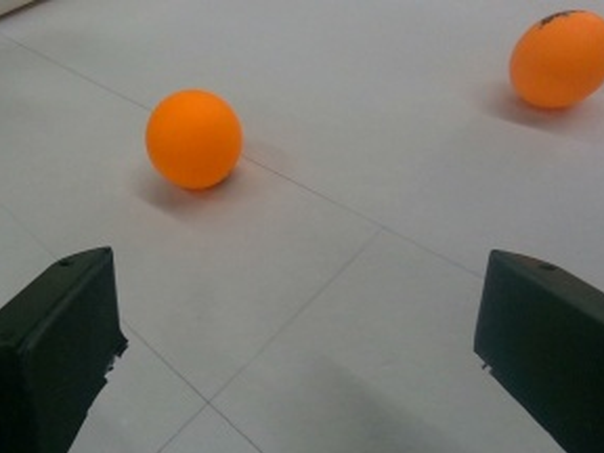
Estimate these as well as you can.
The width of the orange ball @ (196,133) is 3.9 cm.
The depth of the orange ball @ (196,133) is 17.5 cm.
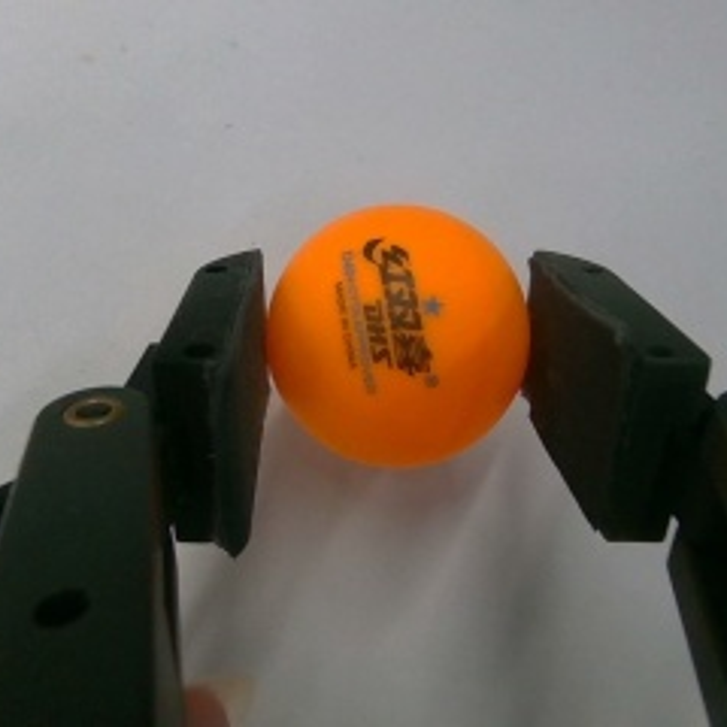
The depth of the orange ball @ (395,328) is 8.2 cm.
